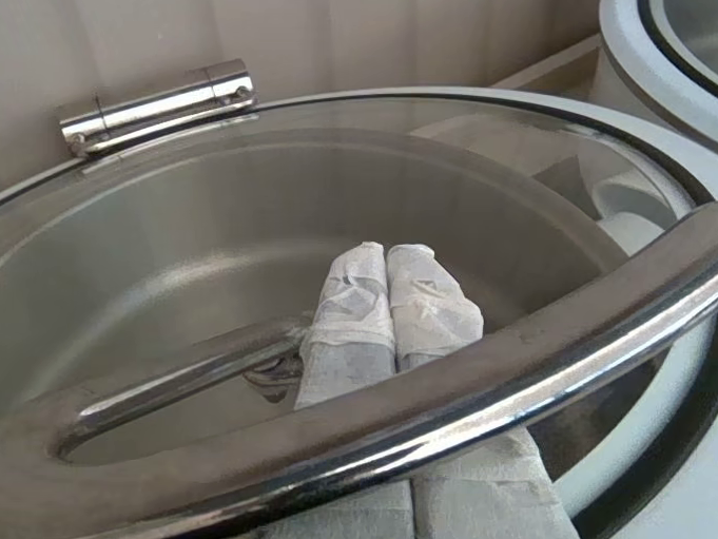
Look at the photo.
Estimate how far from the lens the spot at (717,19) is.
~544 mm
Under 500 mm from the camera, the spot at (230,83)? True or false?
True
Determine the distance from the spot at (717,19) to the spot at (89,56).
~461 mm
